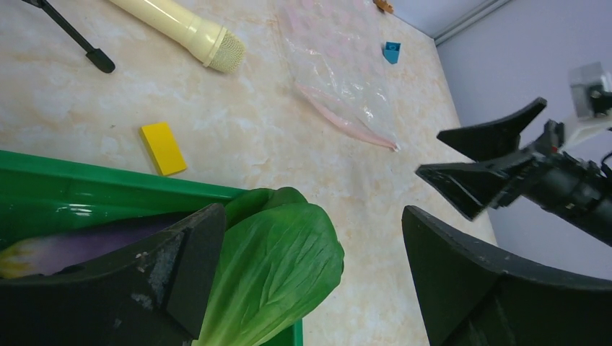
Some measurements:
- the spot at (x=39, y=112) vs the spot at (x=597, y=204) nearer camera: The spot at (x=39, y=112).
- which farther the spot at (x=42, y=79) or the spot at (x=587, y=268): The spot at (x=587, y=268).
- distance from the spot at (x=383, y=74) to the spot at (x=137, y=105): 47.9 cm.
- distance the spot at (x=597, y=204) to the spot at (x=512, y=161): 10.2 cm.
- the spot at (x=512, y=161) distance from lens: 28.7 cm.
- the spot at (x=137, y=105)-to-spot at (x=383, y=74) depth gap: 33.4 cm.
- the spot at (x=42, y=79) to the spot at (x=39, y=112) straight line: 3.0 cm.
